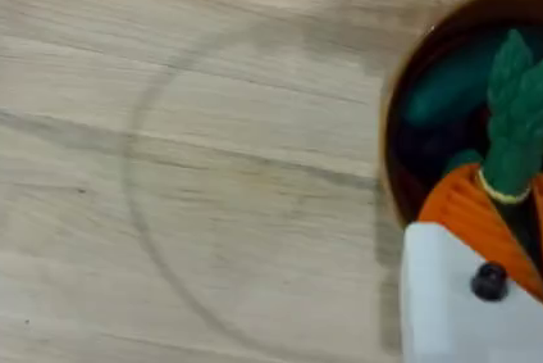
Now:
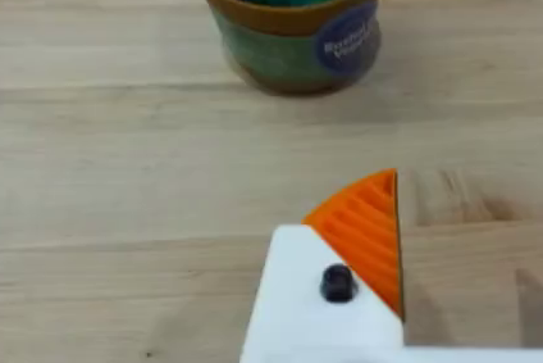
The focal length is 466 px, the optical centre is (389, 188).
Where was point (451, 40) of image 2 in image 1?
out of view
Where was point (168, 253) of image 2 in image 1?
out of view
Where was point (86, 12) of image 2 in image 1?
[376, 344]
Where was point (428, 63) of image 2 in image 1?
out of view
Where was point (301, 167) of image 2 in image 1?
out of view
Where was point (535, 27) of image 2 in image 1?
out of view
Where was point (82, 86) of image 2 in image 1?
out of view
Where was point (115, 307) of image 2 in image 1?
out of view
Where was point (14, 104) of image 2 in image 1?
out of view
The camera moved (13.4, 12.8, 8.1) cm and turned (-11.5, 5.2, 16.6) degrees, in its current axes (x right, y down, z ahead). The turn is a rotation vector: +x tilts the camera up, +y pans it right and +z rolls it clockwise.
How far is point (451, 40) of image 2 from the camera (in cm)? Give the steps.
Same point in image 1: out of view, so can't triangulate
Estimated depth ≈ 25.9 cm
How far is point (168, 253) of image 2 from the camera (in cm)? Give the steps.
Same point in image 1: out of view, so can't triangulate
Estimated depth ≈ 20.7 cm
